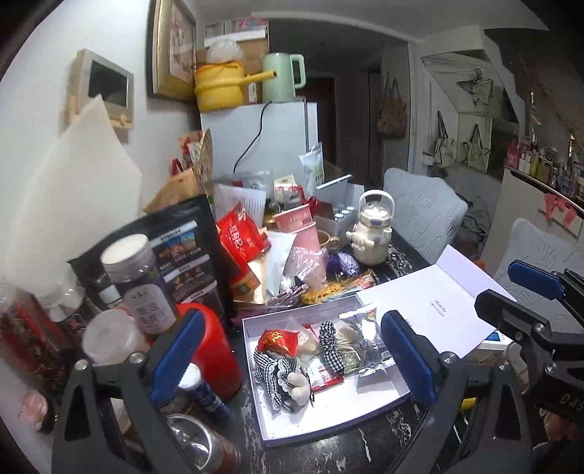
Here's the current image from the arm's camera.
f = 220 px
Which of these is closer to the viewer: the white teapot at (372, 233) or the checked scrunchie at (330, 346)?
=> checked scrunchie
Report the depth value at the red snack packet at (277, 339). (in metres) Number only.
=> 0.314
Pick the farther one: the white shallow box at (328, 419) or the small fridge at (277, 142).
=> small fridge
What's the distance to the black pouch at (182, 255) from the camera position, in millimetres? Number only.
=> 295
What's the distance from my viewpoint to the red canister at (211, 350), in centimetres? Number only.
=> 24.1
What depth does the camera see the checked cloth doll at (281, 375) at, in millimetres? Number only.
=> 280
